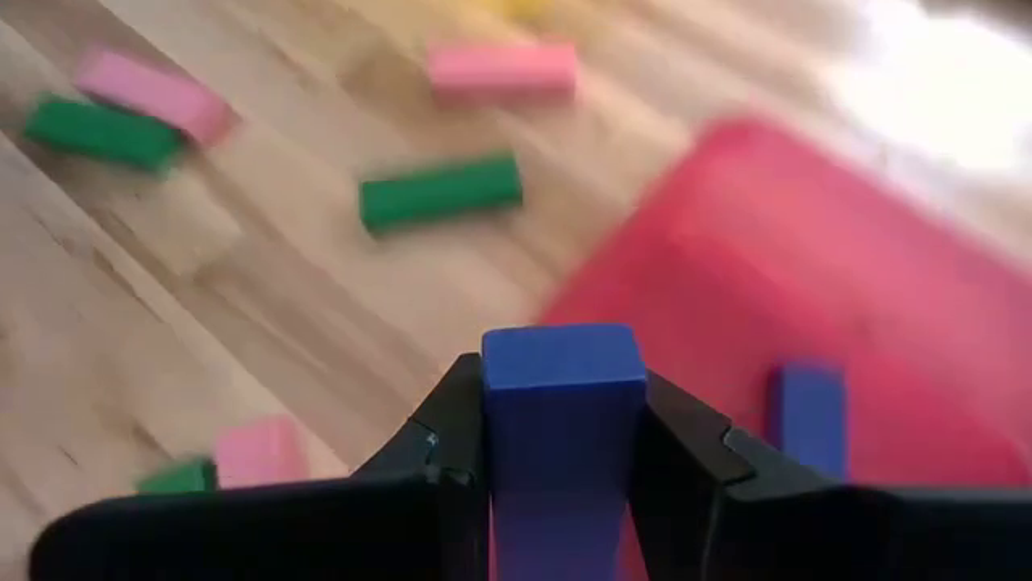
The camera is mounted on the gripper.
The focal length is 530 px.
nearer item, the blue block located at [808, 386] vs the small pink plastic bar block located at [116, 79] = the blue block
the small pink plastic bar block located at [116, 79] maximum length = 8.1 centimeters
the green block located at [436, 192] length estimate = 7.3 centimeters
